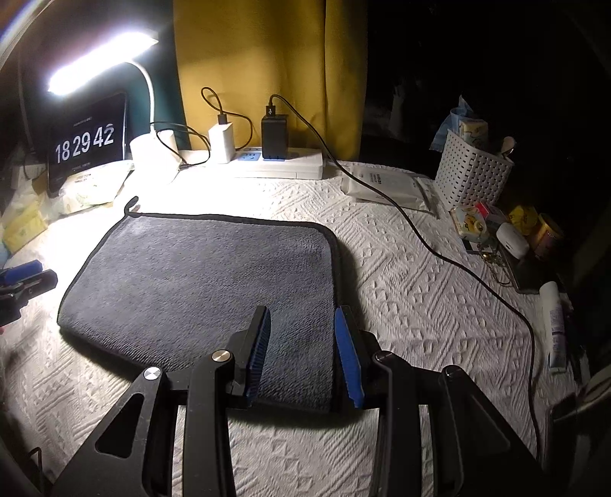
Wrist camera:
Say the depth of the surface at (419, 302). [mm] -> 205 mm
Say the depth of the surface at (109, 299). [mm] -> 173 mm
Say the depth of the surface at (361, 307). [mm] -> 203 mm
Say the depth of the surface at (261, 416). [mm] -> 134 mm
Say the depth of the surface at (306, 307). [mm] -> 184 mm
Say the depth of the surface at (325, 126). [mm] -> 355 mm
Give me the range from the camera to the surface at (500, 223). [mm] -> 266 mm
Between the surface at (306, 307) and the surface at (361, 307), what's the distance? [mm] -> 53 mm
